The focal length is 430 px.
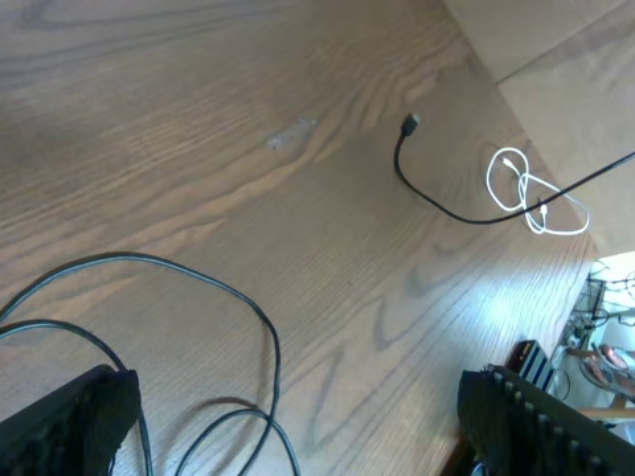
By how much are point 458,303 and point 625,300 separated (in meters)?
2.594

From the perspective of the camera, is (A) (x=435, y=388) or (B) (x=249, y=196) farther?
(A) (x=435, y=388)

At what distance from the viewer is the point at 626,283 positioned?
8.607 ft

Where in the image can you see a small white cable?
(531,192)

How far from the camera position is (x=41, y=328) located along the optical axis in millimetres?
314

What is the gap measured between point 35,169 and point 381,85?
0.466m

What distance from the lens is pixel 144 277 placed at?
368 millimetres

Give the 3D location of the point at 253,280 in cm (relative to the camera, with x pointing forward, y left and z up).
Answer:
(42.6, 6.4, -4.3)

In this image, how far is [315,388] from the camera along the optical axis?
1.415 feet

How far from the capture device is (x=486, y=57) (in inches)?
32.04

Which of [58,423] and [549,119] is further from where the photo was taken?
[549,119]

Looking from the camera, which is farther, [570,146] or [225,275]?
[570,146]

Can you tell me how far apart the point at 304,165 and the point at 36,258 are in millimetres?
290

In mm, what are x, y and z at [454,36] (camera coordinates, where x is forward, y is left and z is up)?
(790, -249, 368)

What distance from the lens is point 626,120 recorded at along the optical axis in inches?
28.52

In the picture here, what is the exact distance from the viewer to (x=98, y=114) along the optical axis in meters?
0.385

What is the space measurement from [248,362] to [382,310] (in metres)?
0.183

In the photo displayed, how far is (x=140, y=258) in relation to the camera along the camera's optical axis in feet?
1.209
